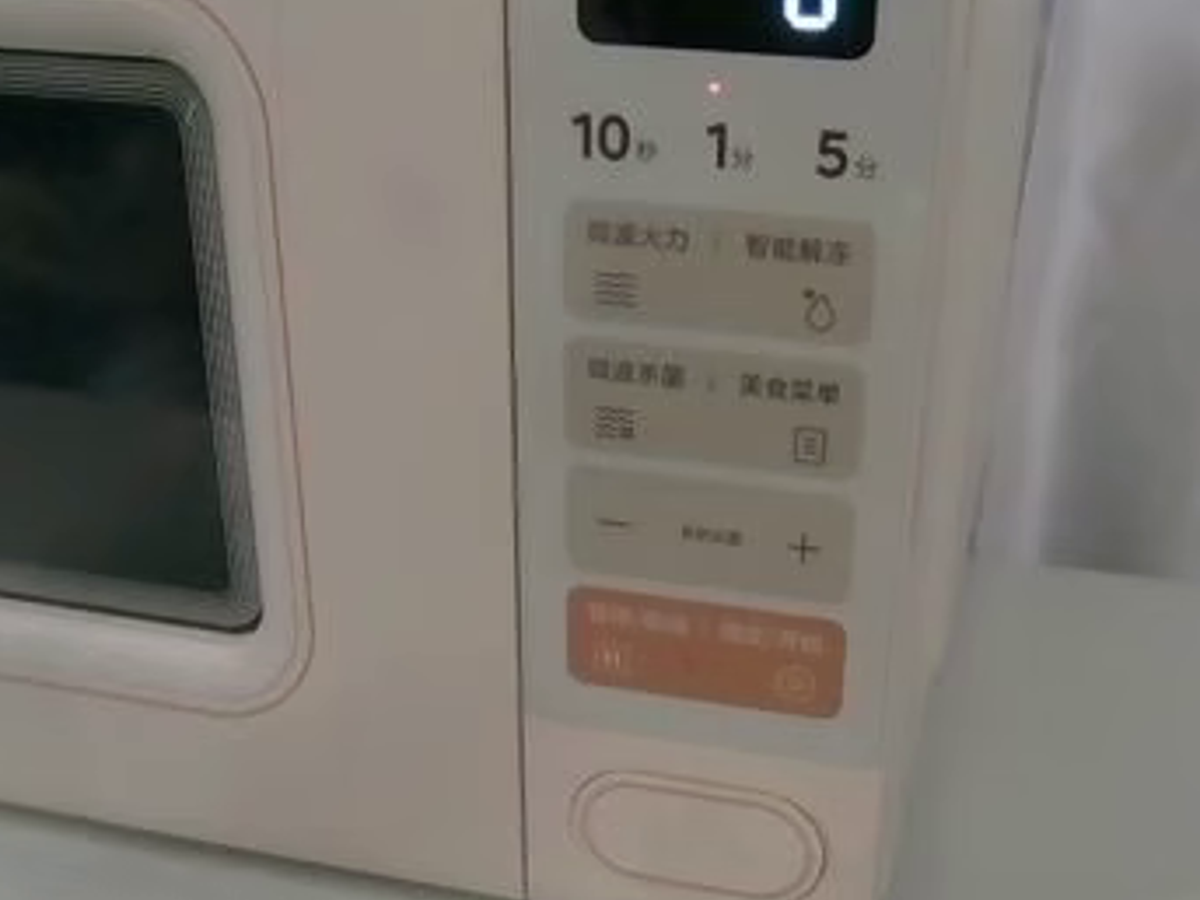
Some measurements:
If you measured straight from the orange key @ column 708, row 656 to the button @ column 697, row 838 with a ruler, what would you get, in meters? 0.046 m
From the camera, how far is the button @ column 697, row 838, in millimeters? 304 mm
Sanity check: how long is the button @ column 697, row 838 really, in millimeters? 57 mm
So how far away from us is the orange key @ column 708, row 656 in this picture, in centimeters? 28.5 cm
